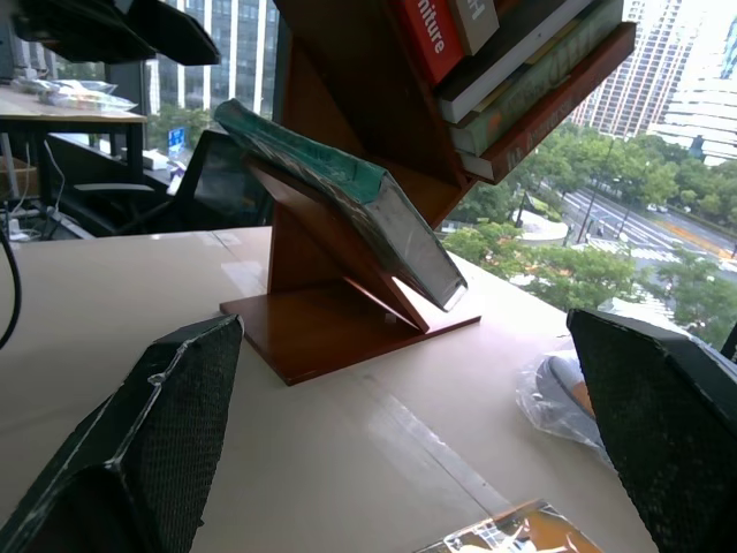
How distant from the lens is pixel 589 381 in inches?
3.64

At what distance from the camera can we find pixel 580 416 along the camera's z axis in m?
0.403

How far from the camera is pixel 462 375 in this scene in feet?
1.517

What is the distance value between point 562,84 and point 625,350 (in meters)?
0.417

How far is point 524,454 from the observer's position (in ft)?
1.208

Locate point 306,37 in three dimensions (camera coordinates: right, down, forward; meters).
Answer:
(-0.052, -0.226, 0.426)

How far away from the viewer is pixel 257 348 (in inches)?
17.85

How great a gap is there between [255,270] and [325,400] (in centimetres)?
27.6

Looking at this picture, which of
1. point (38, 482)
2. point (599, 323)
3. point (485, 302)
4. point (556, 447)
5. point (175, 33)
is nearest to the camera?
point (38, 482)

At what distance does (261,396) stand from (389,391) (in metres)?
0.117

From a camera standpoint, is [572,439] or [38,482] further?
[572,439]

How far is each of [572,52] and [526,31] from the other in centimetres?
6.0

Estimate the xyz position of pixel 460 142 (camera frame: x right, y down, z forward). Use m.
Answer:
(0.091, -0.125, 0.421)

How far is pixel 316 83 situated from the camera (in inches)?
19.02

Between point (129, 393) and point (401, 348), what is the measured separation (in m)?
0.440

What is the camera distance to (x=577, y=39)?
1.327 feet

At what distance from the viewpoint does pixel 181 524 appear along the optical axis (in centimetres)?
6.9

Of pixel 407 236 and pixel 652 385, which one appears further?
pixel 407 236

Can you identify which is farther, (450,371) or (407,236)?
(450,371)

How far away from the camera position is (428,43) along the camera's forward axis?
356 millimetres

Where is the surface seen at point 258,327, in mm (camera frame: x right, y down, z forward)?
(-110, 55, 480)

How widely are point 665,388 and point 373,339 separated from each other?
0.427 m

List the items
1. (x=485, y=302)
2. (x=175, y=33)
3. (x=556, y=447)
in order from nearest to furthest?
(x=175, y=33) < (x=556, y=447) < (x=485, y=302)
